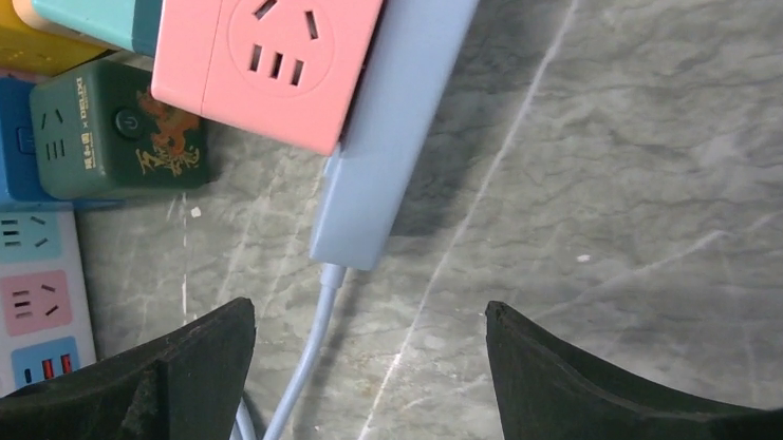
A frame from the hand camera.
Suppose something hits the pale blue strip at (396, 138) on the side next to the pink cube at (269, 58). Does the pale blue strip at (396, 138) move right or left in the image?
right
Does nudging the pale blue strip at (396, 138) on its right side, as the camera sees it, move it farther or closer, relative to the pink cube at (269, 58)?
closer
